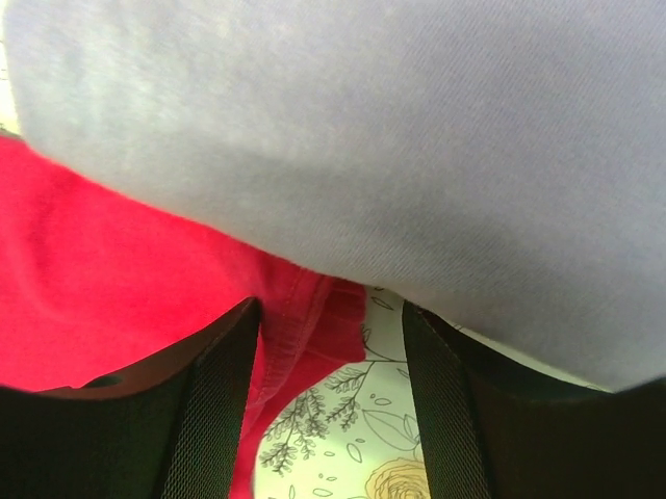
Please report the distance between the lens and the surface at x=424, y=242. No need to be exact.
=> 0.08m
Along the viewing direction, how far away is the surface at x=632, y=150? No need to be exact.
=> 0.07m
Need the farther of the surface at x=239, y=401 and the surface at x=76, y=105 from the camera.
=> the surface at x=239, y=401
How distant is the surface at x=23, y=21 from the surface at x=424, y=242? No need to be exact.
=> 0.09m
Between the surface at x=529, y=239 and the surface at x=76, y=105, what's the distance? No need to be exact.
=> 0.09m
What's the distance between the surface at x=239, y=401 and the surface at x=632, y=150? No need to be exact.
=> 0.11m
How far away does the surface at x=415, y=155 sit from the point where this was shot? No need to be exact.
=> 0.08m
